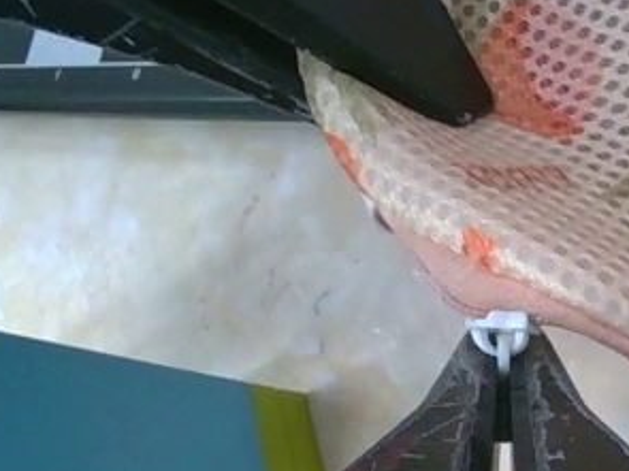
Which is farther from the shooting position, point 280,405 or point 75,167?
point 75,167

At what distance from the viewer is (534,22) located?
0.505 ft

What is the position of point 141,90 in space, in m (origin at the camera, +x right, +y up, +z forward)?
(-0.046, 0.040, 0.274)

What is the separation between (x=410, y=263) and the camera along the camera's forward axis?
225mm

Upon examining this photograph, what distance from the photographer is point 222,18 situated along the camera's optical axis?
0.482 feet

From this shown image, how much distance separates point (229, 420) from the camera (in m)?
0.21

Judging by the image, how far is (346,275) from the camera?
0.776ft

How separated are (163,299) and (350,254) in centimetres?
6.5

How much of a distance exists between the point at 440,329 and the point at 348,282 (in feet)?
0.10

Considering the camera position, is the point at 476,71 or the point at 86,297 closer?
the point at 476,71

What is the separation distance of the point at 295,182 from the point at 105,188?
7.6 cm

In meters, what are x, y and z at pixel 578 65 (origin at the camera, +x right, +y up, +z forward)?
(0.044, 0.028, 0.148)

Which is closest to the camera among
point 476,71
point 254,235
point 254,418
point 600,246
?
point 600,246

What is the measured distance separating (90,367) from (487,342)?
0.284 feet

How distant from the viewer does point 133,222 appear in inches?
11.58

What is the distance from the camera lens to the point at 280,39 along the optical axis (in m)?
0.15

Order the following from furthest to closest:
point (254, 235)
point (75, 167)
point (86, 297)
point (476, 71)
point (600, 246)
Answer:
point (75, 167) > point (86, 297) > point (254, 235) > point (476, 71) > point (600, 246)

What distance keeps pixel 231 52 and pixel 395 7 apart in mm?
26

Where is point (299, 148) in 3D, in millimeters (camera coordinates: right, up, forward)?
(-3, 24, 259)

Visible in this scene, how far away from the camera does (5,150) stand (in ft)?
1.13

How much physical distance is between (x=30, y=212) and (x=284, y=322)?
119 mm

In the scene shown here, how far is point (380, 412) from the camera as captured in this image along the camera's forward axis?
8.62 inches

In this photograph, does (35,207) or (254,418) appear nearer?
(254,418)
